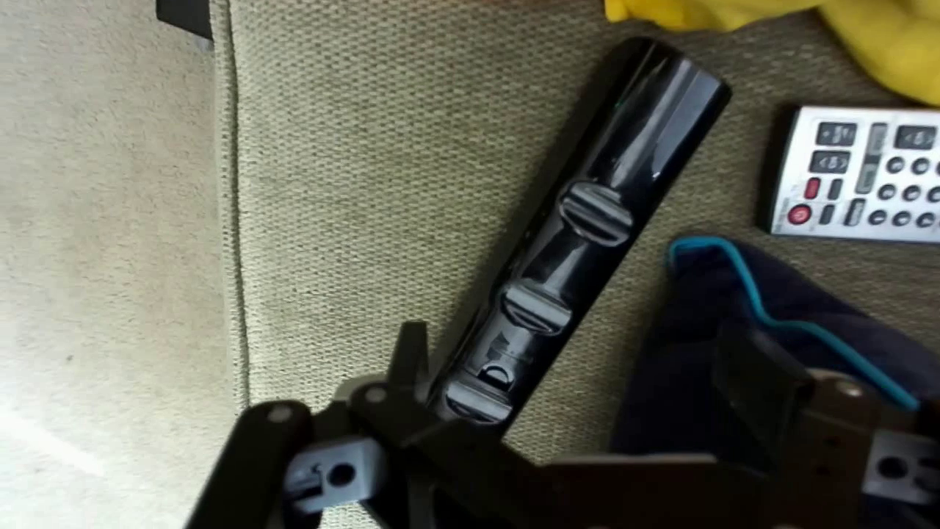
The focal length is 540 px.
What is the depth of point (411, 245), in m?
0.236
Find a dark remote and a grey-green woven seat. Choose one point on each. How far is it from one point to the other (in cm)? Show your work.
Dark remote: pixel (565, 258), depth ≈ 21.5 cm
Grey-green woven seat: pixel (330, 183), depth ≈ 23.0 cm
Offset in the image plane ≈ 10.3 cm
Depth offset = 23.0 − 21.5 = 1.5 cm
Distance = √(offset in the image plane² + depth offset²) = √(10.3² + 1.5²) = 10.4 cm
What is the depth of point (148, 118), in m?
0.671
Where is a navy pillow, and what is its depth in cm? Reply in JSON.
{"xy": [676, 367], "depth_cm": 20.7}
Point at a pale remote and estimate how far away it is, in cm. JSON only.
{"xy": [874, 175], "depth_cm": 21.0}
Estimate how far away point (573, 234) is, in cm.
21.2
